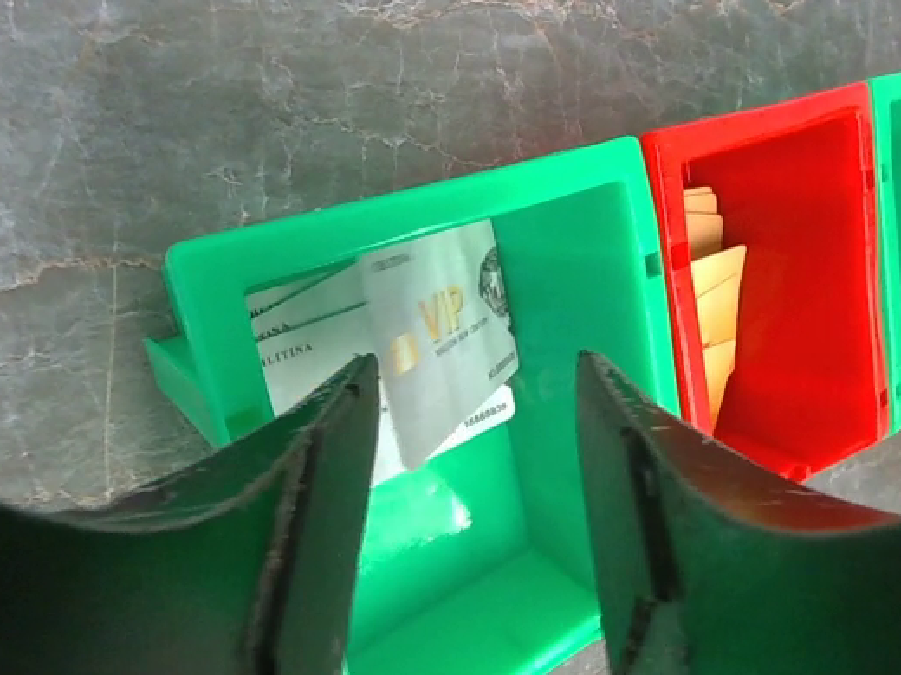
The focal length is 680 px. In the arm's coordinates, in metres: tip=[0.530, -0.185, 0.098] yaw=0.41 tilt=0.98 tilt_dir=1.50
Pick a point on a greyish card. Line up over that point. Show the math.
Greyish card: pixel (440, 319)
Where the gripper would land: (361, 347)
Error right in the image: about 0.027 m
Error up in the image: about 0.007 m
Image right, in the arm's axes = (cos(yaw), sin(yaw)) = (cos(0.41), sin(0.41)) = (0.917, 0.399)
Image up, in the arm's axes = (-sin(yaw), cos(yaw)) = (-0.399, 0.917)
Move = error right * image right + error up * image up = 0.027 * (0.917, 0.399) + 0.007 * (-0.399, 0.917) = (0.022, 0.017) m
New position = tip + move = (0.530, -0.185) + (0.022, 0.017) = (0.552, -0.168) m
Distance to move = sqrt(0.022^2 + 0.017^2) = 0.028 m
Lined up already (within 0.02 m)? 0.028 >= 0.02, so no
